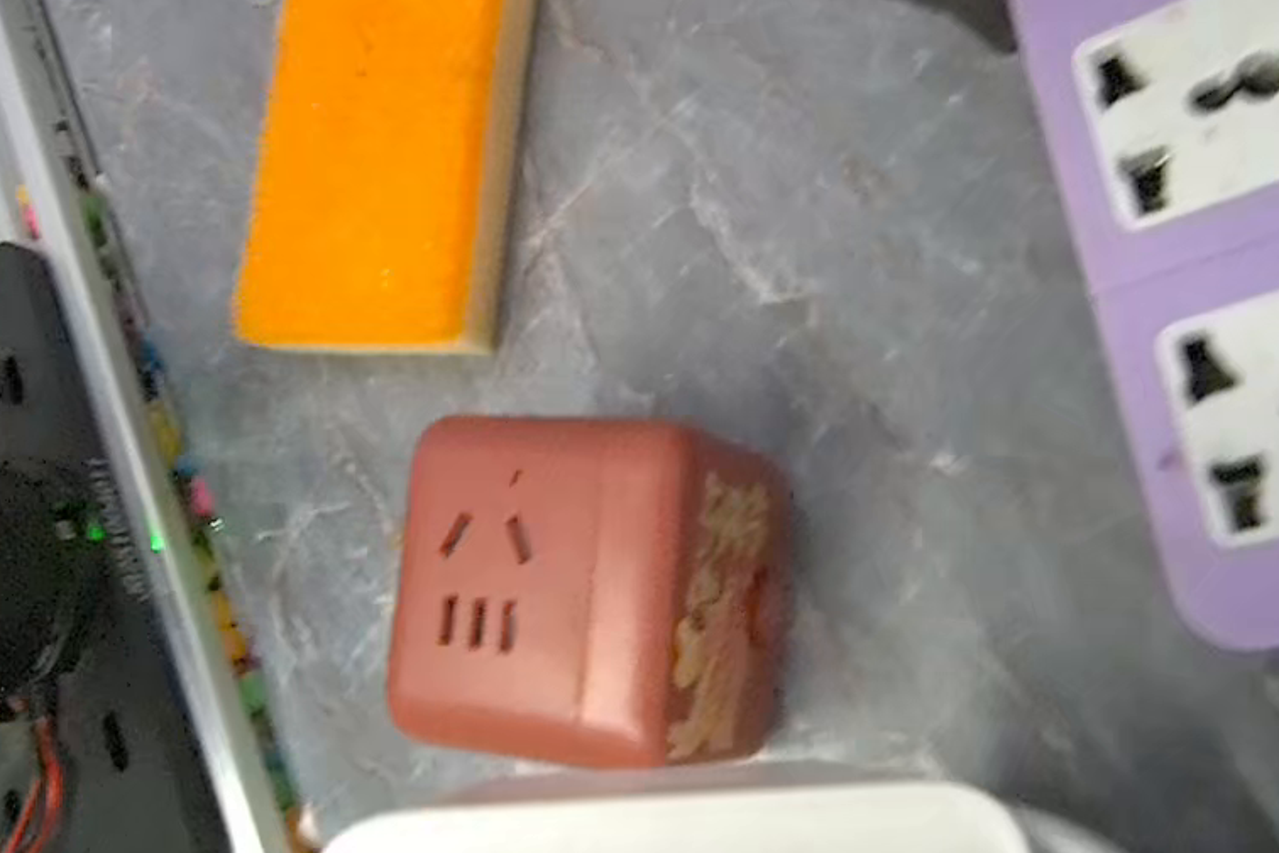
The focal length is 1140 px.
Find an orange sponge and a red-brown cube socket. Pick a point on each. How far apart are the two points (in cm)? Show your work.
Orange sponge: at (408, 7), depth ≈ 27.9 cm
Red-brown cube socket: at (589, 615), depth ≈ 19.1 cm
Difference across the image ≈ 13.4 cm
Depth difference = 27.9 - 19.1 = 8.8 cm
Distance = √(difference across the image² + depth difference²) = √(13.4² + 8.8²) = 16.0 cm
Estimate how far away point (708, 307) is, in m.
0.25
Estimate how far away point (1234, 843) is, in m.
0.19
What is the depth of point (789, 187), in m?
0.25
